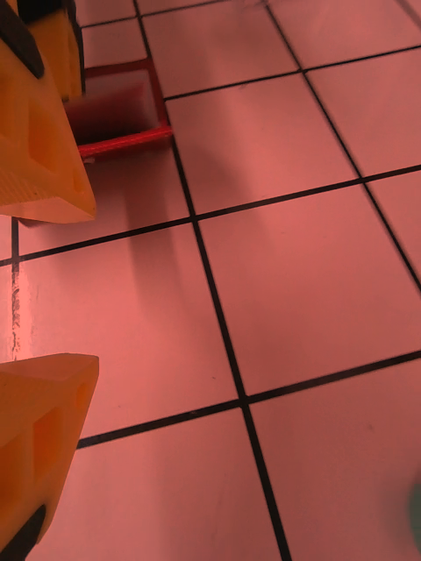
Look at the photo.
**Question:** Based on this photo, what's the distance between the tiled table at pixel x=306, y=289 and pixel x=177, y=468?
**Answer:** 101 millimetres.

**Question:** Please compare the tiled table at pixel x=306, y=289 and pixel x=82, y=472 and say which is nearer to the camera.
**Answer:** Pixel x=82, y=472.

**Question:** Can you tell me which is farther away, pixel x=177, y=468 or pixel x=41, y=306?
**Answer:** Pixel x=41, y=306.

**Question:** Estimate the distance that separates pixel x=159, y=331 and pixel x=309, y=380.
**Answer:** 73 millimetres.

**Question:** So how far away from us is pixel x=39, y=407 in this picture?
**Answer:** 60 millimetres.

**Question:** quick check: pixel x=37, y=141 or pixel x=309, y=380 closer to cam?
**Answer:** Pixel x=37, y=141.

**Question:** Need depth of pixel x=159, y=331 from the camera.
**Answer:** 168 millimetres.

